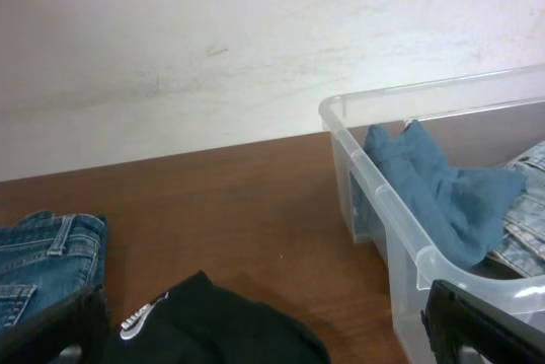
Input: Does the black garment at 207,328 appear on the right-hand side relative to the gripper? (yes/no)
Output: no
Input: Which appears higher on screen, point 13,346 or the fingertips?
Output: the fingertips
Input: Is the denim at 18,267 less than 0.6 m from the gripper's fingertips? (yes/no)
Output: yes
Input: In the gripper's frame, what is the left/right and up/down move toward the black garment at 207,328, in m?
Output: left by 0.05 m, down by 0.13 m
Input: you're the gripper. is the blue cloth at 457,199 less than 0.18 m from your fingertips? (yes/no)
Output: no
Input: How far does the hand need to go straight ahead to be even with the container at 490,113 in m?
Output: 0.29 m
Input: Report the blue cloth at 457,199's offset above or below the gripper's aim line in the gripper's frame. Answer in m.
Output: down by 0.07 m
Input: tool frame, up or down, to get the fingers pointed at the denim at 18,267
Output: down
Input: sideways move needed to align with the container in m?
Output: right by 0.24 m
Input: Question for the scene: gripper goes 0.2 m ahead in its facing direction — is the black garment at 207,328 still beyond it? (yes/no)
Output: no
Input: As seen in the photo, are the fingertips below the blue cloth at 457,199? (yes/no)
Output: yes
